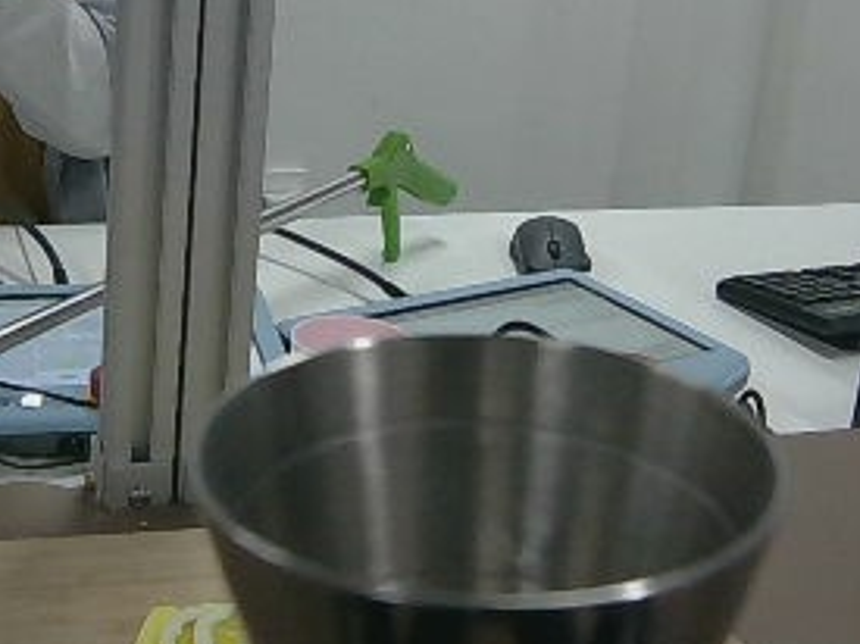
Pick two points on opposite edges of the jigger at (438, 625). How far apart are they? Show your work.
True size ~ 4.5 cm
Edge pixels: (245, 625), (736, 625)
Apparent size = 736 - 245 = 491 px
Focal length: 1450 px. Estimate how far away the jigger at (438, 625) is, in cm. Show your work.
Distance = focal length * true size / apparent size = 1450 * 4.5 / 491 = 13.3 cm
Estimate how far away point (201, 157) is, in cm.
60.6
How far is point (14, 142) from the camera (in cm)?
137.8
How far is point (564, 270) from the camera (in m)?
1.246
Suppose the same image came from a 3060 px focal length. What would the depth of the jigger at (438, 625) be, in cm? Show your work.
Distance = focal length * true size / apparent size = 3060 * 4.5 / 491 = 28.0 cm
